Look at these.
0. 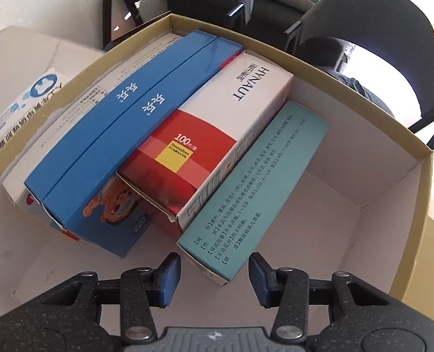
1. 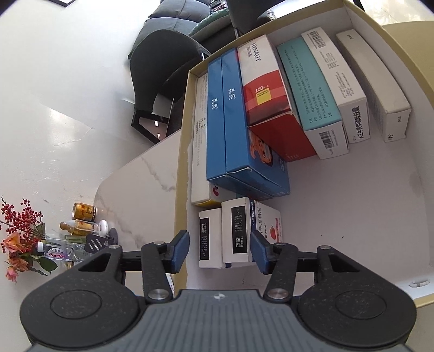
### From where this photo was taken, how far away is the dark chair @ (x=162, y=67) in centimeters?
About 92.7 cm.

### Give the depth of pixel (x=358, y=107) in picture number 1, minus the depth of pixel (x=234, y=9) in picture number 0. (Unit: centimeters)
-46.3 cm.

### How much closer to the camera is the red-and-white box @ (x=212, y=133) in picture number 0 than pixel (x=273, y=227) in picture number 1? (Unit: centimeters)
7.6 cm.

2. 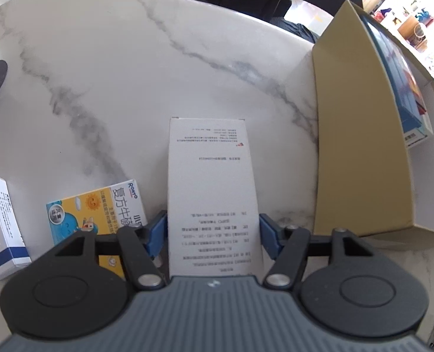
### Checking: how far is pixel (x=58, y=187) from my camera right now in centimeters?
About 16.0 cm.

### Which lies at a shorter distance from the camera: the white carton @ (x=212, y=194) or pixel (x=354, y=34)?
The white carton @ (x=212, y=194).

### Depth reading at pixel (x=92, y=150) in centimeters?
About 17.7 cm.

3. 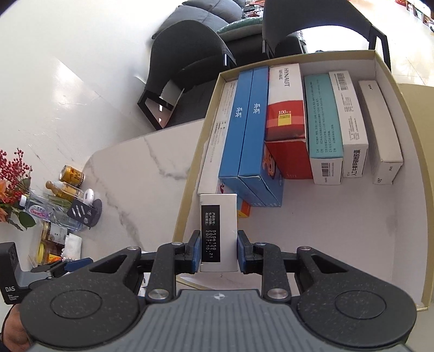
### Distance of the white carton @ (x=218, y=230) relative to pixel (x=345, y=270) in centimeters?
About 8.4 cm.

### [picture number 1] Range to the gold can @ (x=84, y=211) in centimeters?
About 64.2 cm.

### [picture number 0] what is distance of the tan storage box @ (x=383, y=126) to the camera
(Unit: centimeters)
About 15.8 cm.

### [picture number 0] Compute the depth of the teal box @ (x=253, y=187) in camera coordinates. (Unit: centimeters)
About 16.1 cm.

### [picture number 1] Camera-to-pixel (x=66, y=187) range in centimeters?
About 64.9 cm.

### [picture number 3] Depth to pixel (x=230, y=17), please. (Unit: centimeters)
About 129.9 cm.

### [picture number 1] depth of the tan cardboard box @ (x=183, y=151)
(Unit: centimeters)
About 22.5 cm.

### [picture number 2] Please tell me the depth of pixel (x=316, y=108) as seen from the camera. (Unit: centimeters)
About 25.7 cm.

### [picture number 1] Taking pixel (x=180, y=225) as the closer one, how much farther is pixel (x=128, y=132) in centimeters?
About 75.1 cm.

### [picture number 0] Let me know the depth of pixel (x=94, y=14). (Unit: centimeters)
About 74.4 cm.

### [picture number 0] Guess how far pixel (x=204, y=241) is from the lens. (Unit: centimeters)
About 14.6 cm.

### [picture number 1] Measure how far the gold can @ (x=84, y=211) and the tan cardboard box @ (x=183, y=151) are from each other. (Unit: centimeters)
About 64.0 cm.

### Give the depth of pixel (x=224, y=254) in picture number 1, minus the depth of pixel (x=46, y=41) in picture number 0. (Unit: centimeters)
-19.9 cm.

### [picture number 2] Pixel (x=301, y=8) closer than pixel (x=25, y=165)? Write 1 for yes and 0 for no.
0

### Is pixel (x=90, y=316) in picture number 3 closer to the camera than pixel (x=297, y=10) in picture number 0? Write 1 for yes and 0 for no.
1

